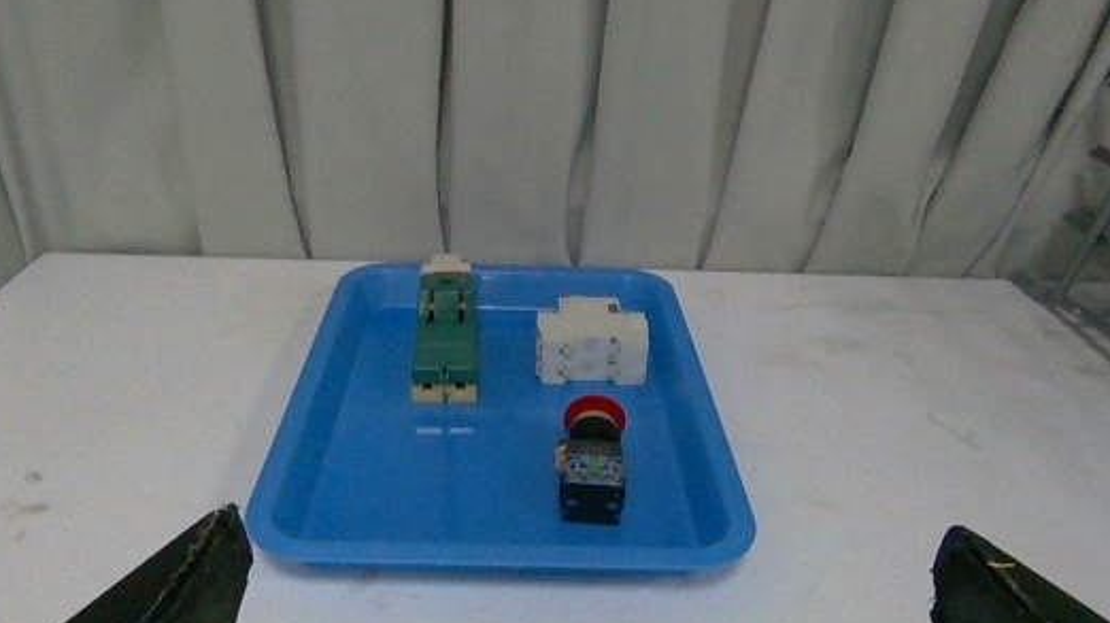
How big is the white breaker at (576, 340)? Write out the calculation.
Actual size ≈ 7.6 cm
Edges: (536, 340), (647, 340)
Size in the image = 647 - 536 = 111 px
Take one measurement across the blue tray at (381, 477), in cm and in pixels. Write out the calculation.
Actual size ≈ 26.1 cm
Edges: (285, 414), (719, 422)
Size in the image = √((719 - 285)² + (422 - 414)²) = 434 px
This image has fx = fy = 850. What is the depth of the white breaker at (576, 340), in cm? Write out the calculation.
Depth = focal length · actual size / size in the image = 850 · 7.6 / 111 = 58.2 cm
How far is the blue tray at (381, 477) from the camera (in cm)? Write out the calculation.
Depth = focal length · actual size / size in the image = 850 · 26.1 / 434 = 51.1 cm
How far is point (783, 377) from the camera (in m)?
0.614
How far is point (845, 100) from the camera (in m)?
0.672
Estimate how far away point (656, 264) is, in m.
0.749
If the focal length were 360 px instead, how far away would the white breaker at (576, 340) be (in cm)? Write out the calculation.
Depth = focal length · actual size / size in the image = 360 · 7.6 / 111 = 24.6 cm
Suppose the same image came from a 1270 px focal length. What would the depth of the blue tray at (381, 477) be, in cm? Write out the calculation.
Depth = focal length · actual size / size in the image = 1270 · 26.1 / 434 = 76.4 cm
